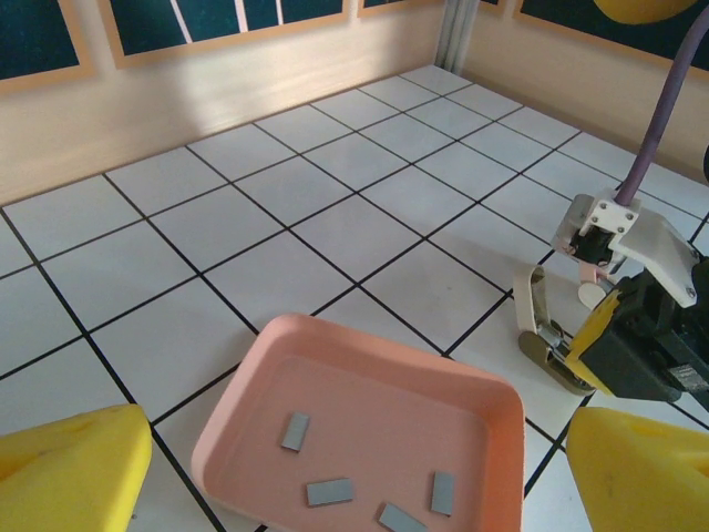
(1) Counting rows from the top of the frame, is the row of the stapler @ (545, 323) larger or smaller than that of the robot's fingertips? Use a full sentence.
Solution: The row number is smaller for the stapler @ (545, 323).
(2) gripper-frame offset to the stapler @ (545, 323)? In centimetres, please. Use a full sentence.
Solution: Measured from the fingertips in the gripper's own frame, the stapler @ (545, 323) lies 15.4 cm right, 12.5 cm down and 23.0 cm forward.
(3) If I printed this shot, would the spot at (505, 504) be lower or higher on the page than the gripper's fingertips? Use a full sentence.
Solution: In the shot, the spot at (505, 504) appears lower than the gripper's fingertips.
